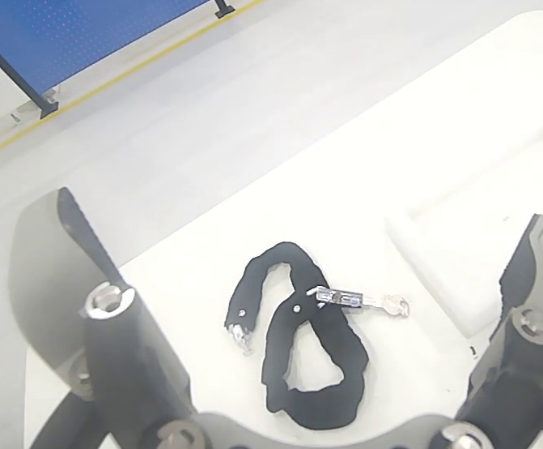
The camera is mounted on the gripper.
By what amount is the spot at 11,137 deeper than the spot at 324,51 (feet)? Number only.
3.2
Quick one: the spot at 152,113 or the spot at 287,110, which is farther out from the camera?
spot at 152,113
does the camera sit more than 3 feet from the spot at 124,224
yes
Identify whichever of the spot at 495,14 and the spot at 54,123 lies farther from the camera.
spot at 54,123
